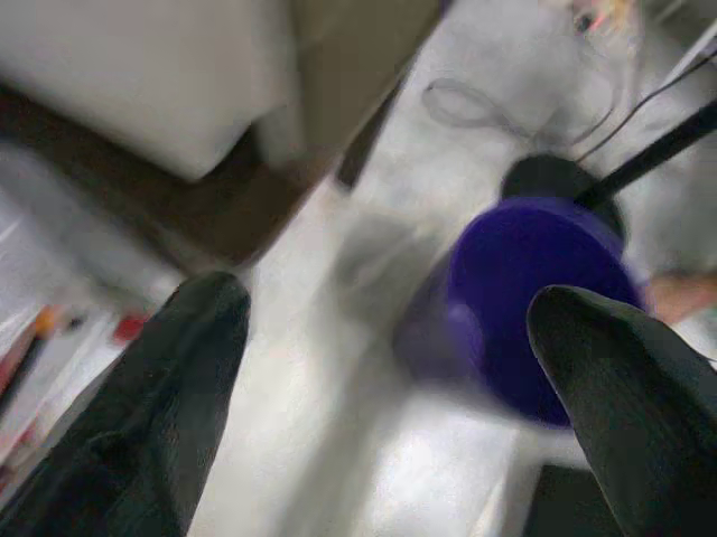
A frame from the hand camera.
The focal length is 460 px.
Tell me the distance from the camera to the point at (522, 467).
A) 36.0cm
B) 78.8cm
C) 16.4cm
Answer:
B) 78.8cm
Tell me the distance from the camera to the point at (356, 517).
A) 69.6cm
B) 134.8cm
Answer:
A) 69.6cm
Tell me the distance from the camera to the point at (255, 510).
A) 104.6cm
B) 42.1cm
C) 66.4cm
Answer:
C) 66.4cm
